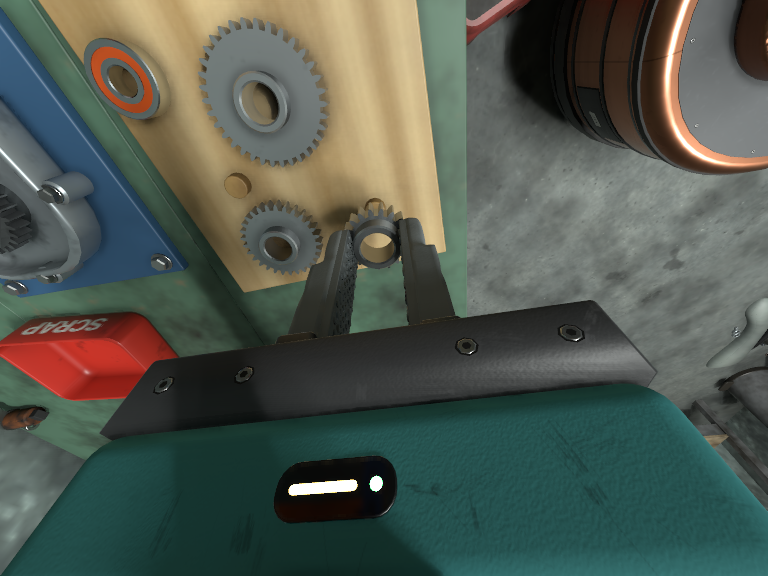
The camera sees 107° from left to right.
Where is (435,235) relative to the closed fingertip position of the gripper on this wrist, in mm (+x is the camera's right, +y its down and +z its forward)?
(40, -12, 50)

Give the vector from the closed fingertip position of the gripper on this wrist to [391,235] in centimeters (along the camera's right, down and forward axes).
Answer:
(0.7, -0.1, -1.1)

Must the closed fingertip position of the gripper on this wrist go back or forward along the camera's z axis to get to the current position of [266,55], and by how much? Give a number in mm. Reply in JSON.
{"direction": "back", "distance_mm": 19}

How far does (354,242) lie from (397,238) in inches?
0.85

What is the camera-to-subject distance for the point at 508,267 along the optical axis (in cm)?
126.8

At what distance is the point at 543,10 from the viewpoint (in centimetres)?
75.5

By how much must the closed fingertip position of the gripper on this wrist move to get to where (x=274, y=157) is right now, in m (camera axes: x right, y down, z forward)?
(-0.058, -0.048, 0.009)

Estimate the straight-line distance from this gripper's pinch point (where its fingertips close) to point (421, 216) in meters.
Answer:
0.055

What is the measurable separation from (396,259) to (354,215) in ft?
0.105

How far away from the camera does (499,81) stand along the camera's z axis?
85.0cm

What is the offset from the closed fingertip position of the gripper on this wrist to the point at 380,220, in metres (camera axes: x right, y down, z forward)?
(0.002, -0.009, -0.009)

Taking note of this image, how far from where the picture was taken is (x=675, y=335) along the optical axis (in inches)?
61.21

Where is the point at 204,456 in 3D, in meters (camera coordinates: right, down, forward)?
(-0.032, 0.030, 0.051)

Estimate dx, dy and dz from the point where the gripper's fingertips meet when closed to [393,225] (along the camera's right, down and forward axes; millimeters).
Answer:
(8, -7, -6)

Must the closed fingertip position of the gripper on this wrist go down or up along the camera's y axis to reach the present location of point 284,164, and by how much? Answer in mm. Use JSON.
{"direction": "up", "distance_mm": 46}

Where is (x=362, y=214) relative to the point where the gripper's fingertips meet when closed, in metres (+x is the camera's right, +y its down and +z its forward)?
(-0.007, -0.012, -0.008)

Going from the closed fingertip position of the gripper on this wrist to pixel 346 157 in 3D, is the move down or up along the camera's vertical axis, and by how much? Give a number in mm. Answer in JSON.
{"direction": "up", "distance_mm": 52}

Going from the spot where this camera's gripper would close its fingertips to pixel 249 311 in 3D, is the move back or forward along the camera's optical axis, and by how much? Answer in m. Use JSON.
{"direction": "forward", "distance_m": 0.104}

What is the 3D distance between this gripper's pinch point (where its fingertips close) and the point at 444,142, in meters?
0.077

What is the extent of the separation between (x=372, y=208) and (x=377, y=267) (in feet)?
0.100
